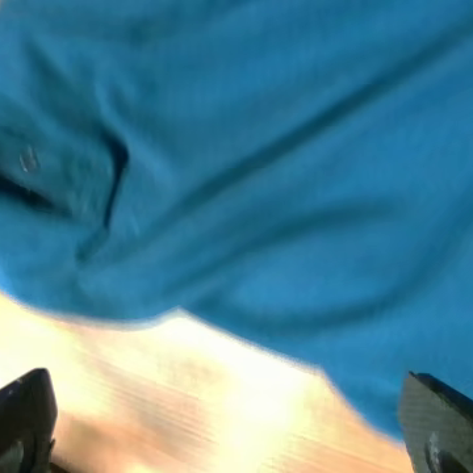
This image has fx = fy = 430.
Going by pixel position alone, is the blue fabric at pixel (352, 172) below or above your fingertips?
above
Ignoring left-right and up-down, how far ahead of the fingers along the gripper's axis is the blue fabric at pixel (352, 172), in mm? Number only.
152
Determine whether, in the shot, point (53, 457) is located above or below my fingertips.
below
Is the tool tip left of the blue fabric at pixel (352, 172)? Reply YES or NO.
YES
